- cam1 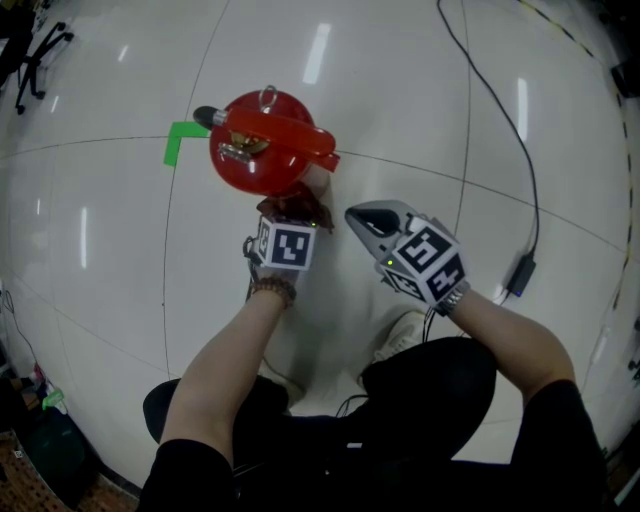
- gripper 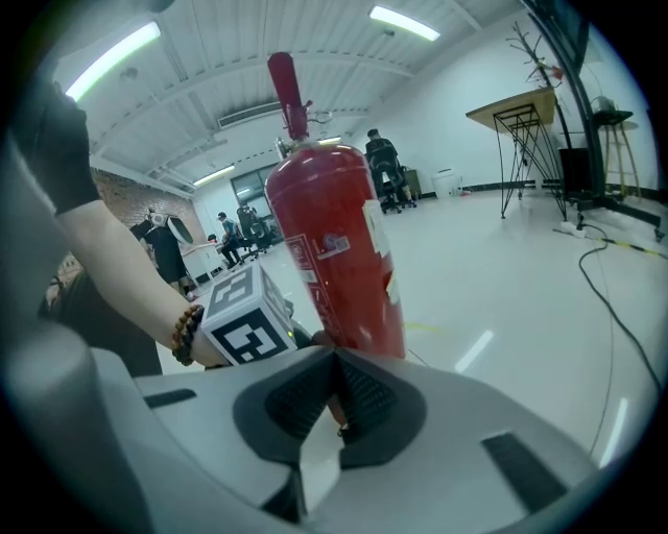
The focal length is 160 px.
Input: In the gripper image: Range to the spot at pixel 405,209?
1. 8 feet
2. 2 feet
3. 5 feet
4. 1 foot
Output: 1
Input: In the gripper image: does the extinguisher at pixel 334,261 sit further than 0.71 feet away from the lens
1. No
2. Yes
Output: 1
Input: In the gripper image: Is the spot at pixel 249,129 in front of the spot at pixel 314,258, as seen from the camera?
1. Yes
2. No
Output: 2
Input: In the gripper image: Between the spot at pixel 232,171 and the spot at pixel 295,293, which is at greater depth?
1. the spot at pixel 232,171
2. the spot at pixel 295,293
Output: 1
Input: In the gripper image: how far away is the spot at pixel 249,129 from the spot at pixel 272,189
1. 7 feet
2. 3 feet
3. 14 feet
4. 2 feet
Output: 3
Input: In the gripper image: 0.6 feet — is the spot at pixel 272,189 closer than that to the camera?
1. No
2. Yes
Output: 2
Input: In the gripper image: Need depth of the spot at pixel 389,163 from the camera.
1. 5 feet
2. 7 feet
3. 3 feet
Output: 2
